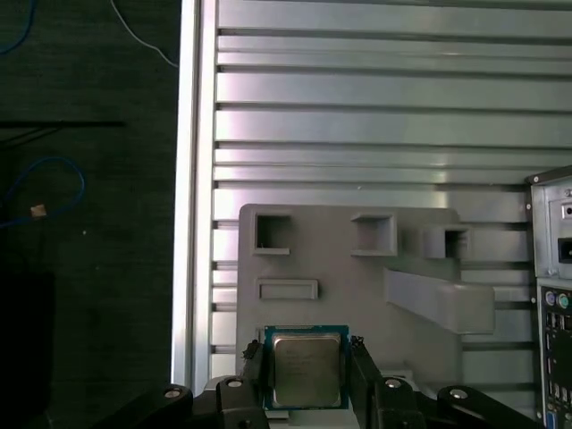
Can you tell how far point (117, 95) is from the camera in millimeters? Just the number.
1220

Distance from the cpu @ (306, 368) to point (373, 330) in millimeters? Just the number.
209

depth of the cpu @ (306, 368)
In millimeters, please. Just the number.
148

Identify the one closer to the camera: the grey fixture tray @ (349, 286) or point (157, 369).
grey fixture tray @ (349, 286)

Need the farther of point (306, 146) and point (133, 71) from the camera.
point (133, 71)

